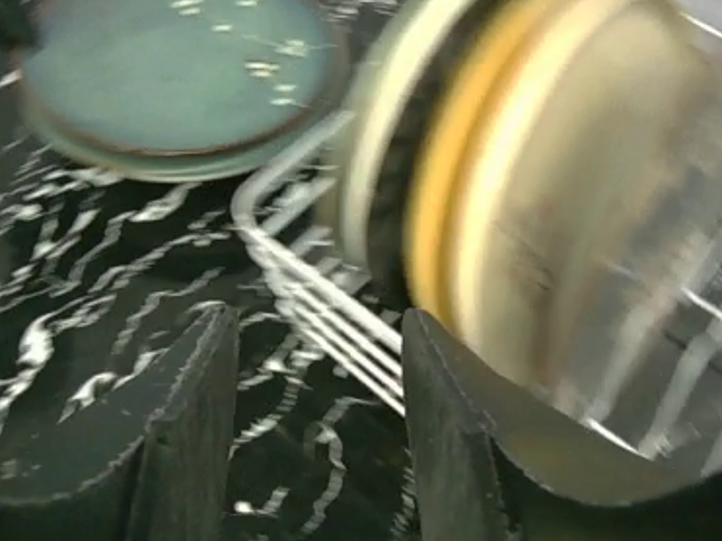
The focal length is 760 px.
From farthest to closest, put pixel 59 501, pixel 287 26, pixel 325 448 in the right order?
1. pixel 287 26
2. pixel 325 448
3. pixel 59 501

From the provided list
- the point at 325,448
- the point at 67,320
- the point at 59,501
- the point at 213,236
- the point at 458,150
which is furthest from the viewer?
the point at 213,236

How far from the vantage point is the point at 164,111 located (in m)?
0.490

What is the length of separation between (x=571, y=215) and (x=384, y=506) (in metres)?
0.179

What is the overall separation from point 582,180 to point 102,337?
28.4cm

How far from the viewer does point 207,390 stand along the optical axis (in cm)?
10.8

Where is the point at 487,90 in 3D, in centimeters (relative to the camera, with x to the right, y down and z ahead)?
(5.2, -7.4, 31.1)

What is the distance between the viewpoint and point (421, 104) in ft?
1.039

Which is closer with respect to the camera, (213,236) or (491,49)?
(491,49)

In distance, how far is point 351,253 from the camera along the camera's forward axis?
0.370 metres

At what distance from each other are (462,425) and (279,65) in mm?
461

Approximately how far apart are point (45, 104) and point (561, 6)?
0.317 meters

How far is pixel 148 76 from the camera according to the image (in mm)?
513

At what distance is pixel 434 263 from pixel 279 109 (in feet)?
0.643

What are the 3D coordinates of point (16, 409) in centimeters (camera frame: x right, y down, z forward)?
(-19.3, 7.8, 42.1)

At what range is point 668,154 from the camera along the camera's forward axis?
360 mm

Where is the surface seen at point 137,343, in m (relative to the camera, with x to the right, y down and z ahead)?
(-0.133, 0.043, 0.448)

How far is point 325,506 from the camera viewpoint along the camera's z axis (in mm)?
403

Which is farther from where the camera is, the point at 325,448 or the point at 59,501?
the point at 325,448

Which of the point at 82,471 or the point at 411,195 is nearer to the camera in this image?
the point at 82,471

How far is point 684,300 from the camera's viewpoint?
0.485 m

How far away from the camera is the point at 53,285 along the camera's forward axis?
46.6 cm

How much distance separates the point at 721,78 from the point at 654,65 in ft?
0.144
